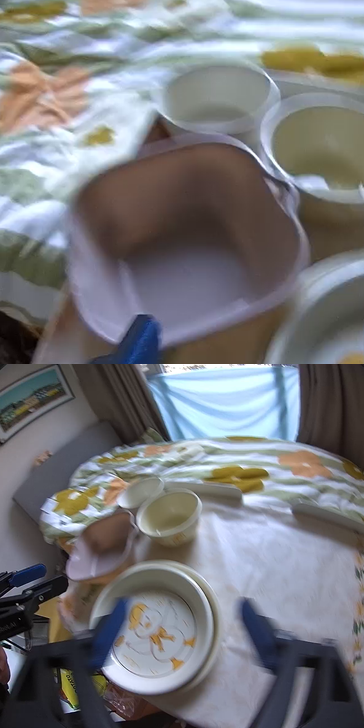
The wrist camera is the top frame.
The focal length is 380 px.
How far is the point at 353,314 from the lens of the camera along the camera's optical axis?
0.214m

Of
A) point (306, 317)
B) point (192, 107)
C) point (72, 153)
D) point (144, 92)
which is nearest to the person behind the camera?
point (306, 317)

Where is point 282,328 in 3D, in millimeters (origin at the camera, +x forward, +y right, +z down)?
(200, 56, 84)

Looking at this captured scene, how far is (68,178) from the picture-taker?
64.0cm

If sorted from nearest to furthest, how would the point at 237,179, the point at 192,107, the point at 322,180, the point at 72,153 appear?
the point at 237,179 < the point at 322,180 < the point at 192,107 < the point at 72,153

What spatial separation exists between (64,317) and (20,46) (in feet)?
2.660

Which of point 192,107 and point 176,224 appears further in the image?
point 192,107

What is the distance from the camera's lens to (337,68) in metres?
0.741

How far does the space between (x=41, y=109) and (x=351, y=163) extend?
67.8 centimetres

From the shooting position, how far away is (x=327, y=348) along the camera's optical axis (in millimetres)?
206

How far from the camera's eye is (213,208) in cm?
30.8

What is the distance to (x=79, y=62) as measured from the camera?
868 millimetres

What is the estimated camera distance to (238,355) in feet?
0.759

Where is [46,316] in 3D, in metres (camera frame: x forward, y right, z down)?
(0.588, -0.240, 0.217)

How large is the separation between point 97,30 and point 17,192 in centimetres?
48.8

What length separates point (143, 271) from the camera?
28.5 centimetres

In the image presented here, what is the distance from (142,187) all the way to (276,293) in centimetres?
14.2

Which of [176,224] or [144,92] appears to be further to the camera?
[144,92]

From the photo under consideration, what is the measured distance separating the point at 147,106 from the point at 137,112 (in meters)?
0.023

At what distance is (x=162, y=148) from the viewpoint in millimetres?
287

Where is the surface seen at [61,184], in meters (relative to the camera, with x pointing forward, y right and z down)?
(0.629, -0.208, 0.000)

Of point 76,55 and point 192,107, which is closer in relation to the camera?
point 192,107

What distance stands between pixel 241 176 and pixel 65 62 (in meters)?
0.738
